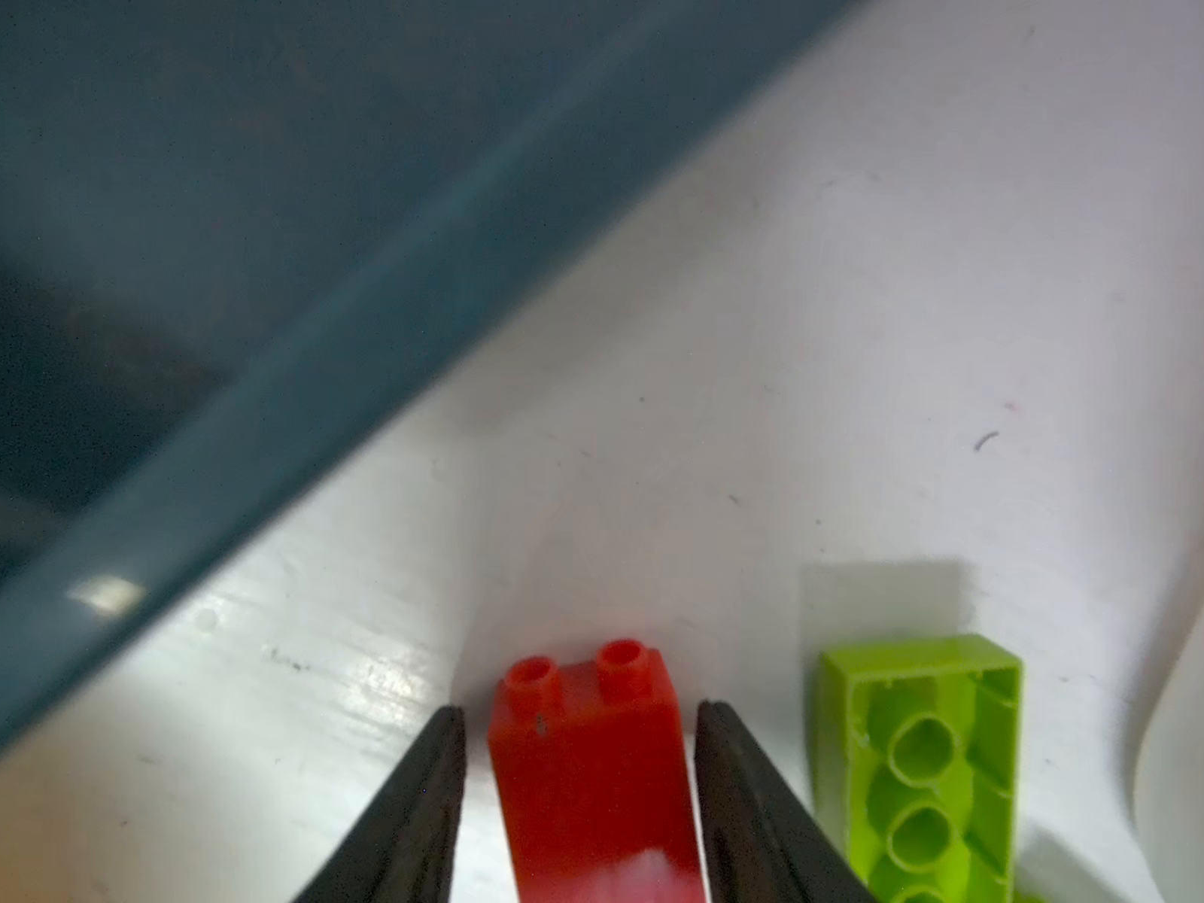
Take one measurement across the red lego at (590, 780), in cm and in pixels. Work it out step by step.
True size ≈ 3.1 cm
Edges: (499, 793), (685, 768)
Size in the image = √((685 − 499)² + (793 − 768)²) = 188 px
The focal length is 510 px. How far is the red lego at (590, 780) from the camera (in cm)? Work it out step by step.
Depth = focal length × true size ÷ size in the image = 510 × 3.1 ÷ 188 = 8.4 cm
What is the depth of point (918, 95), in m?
0.087
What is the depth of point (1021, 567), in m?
0.099
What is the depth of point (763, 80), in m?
0.086
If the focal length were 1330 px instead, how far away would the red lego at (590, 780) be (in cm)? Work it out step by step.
Depth = focal length × true size ÷ size in the image = 1330 × 3.1 ÷ 188 = 21.9 cm
